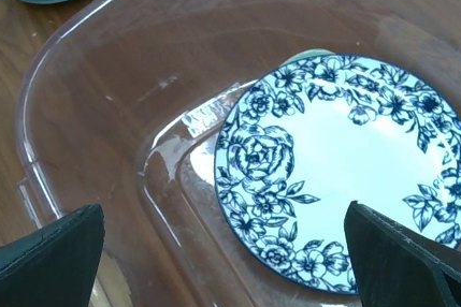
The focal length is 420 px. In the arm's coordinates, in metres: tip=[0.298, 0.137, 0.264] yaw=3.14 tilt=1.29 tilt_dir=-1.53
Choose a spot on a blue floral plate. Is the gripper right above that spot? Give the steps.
Blue floral plate: at (336, 129)
Going straight down, the gripper lands at: (264, 292)
Error right in the image ~ 0.072 m
Error up in the image ~ 0.136 m
Image right, in the arm's axes = (cos(yaw), sin(yaw)) = (cos(3.14), sin(3.14)) = (-1.000, 0.002)
Image up, in the arm's axes = (-sin(yaw), cos(yaw)) = (-0.002, -1.000)
Move = error right * image right + error up * image up = 0.072 * (-1.000, 0.002) + 0.136 * (-0.002, -1.000) = (-0.072, -0.136) m
Target = tip + move = (0.298, 0.137) + (-0.072, -0.136) = (0.226, 0.001) m
Distance to move = sqrt((-0.072)**2 + (-0.136)**2) = 0.154 m
Lined up (within 0.02 m)? 0.154 >= 0.02, so no
